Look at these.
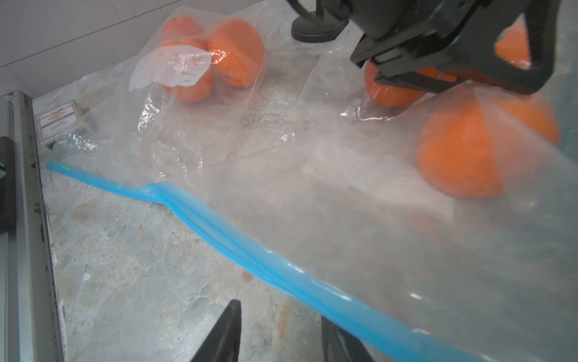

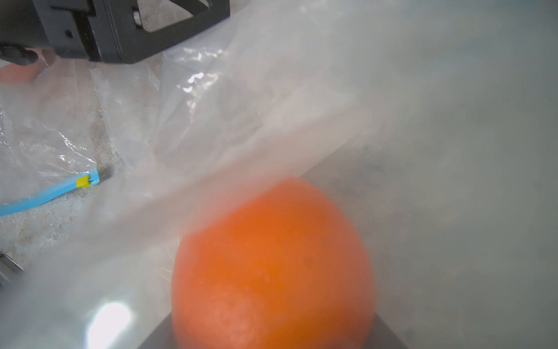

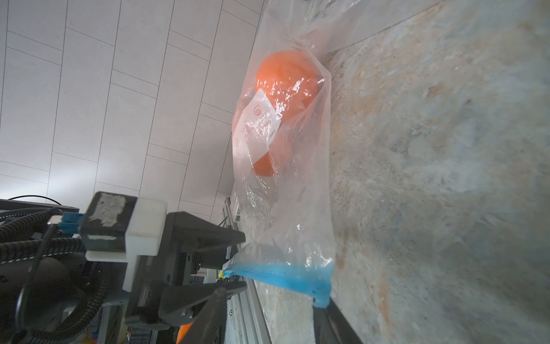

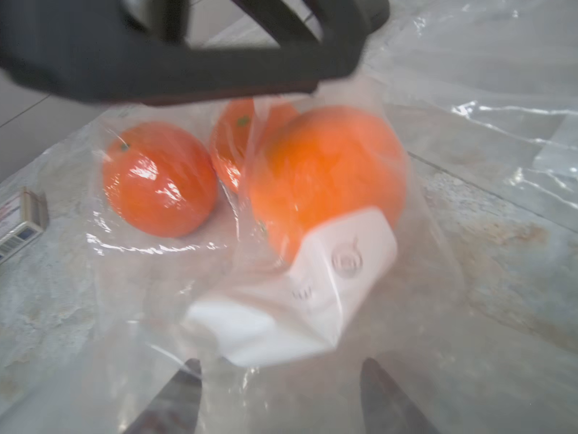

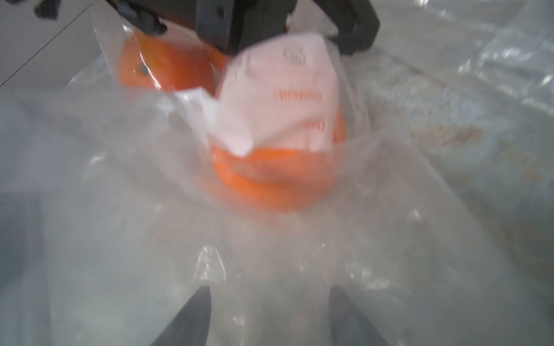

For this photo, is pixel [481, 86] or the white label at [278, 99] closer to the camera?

white label at [278, 99]

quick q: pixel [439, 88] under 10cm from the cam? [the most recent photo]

no

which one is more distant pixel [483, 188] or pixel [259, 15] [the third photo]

pixel [259, 15]

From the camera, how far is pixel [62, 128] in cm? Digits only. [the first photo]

29

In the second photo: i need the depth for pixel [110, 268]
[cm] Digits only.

19

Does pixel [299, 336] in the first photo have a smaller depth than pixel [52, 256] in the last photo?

yes

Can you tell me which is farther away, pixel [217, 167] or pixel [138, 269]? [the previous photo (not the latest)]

pixel [138, 269]

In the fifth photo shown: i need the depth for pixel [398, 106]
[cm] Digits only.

15

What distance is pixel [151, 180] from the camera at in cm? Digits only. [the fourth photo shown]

16

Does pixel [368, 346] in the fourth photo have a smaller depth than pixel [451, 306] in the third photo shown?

no

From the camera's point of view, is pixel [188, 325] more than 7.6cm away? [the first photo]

yes

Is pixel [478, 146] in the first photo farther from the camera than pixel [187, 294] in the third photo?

no

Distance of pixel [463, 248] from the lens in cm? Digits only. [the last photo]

11

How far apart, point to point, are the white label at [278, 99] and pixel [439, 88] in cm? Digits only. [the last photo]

14

